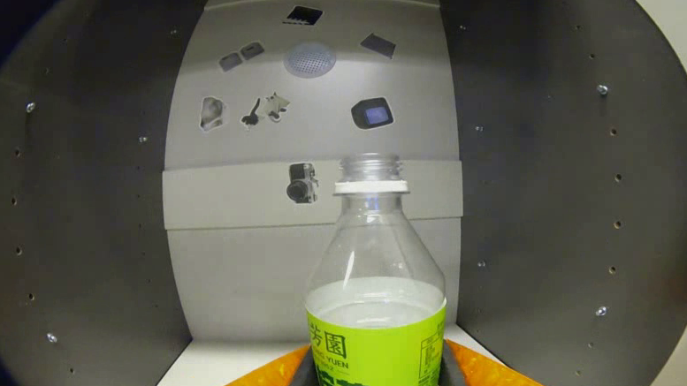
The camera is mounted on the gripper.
Looking through the camera, point <577, 58> is about 121 mm away.
In camera coordinates, point <569, 361> has a depth of 118 mm.
The distance between the camera and point <316, 45> comes out to 319 mm.
